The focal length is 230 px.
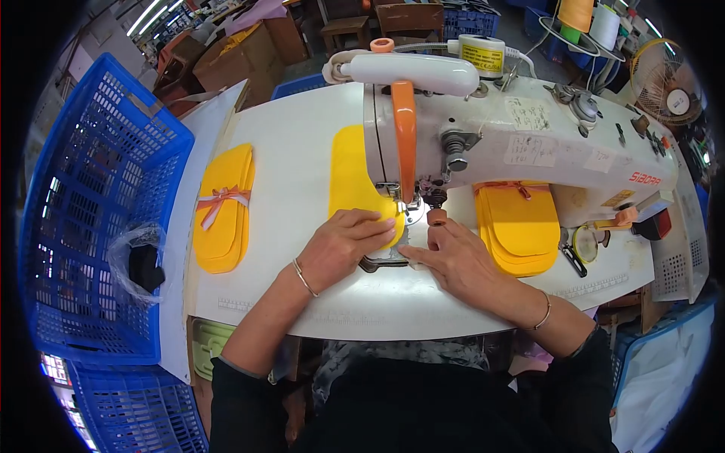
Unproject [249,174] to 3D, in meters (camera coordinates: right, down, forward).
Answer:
(-0.244, -0.107, 0.411)

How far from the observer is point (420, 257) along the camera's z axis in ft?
0.95

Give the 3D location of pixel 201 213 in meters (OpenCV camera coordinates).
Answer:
(-0.337, -0.029, 0.370)

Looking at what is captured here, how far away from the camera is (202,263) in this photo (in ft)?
1.18

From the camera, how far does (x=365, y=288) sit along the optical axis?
0.32m

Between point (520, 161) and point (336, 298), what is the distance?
28.6 cm

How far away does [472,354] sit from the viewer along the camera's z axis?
0.40 m

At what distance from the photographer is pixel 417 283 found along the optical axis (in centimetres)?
31.3

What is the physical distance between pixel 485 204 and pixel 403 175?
0.723 feet

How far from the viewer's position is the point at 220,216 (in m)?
0.36

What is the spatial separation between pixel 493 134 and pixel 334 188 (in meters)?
0.27

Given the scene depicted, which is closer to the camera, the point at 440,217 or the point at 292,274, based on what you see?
the point at 440,217

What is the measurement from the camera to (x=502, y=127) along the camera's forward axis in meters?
0.13

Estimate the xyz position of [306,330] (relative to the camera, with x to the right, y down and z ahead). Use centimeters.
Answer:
(-9.8, 15.4, 31.6)

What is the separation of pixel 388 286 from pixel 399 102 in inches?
10.10

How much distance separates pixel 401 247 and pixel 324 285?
117mm

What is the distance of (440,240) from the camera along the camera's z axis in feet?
0.92

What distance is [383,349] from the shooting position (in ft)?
1.55

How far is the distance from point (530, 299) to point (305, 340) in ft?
1.93
